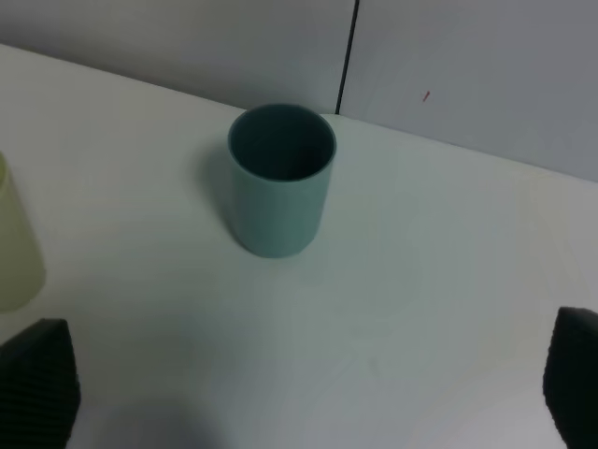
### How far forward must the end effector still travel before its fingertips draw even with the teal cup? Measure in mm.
314

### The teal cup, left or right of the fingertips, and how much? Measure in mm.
left: 7

